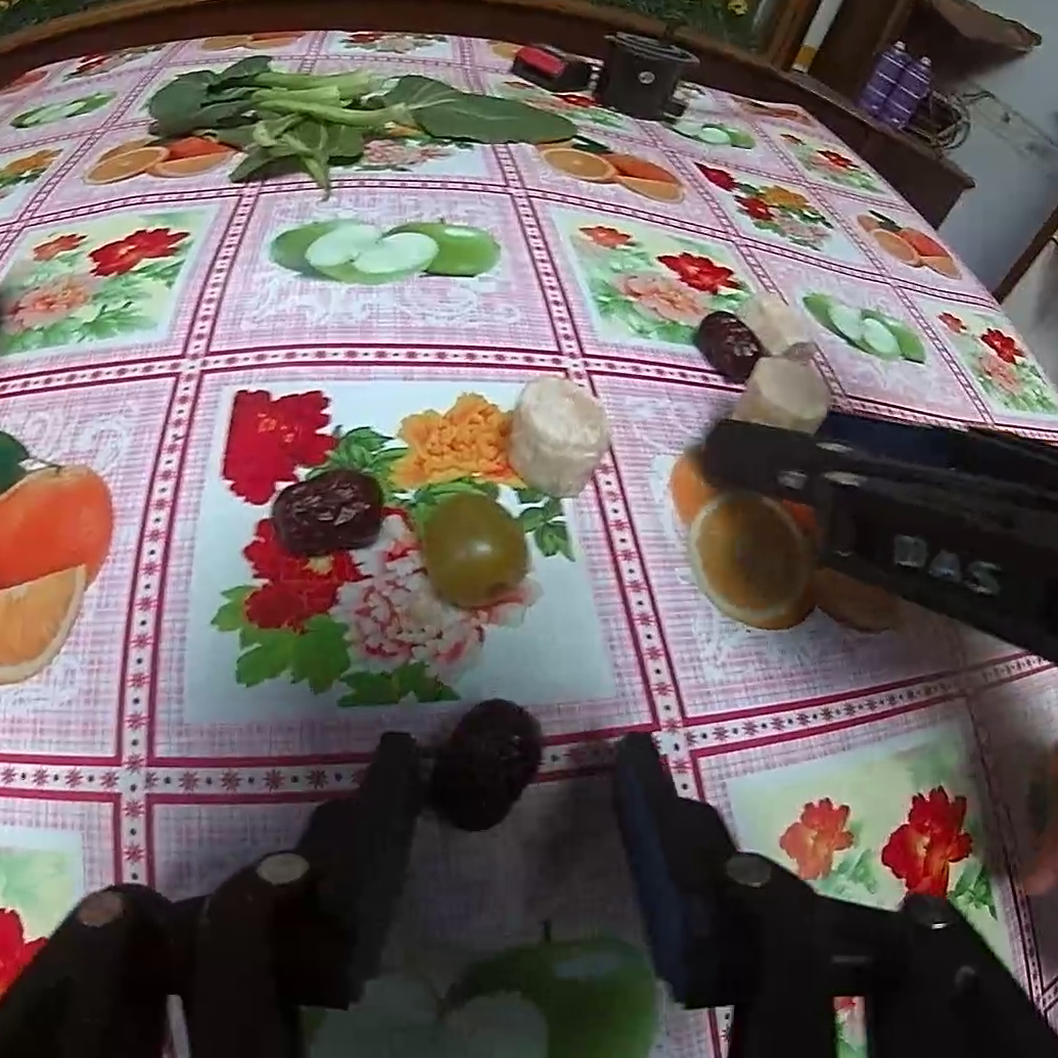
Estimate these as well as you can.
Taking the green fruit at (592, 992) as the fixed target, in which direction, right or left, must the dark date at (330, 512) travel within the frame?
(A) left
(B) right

B

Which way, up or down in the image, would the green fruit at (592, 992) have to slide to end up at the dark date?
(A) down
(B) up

B

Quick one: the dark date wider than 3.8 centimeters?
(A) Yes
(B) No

B

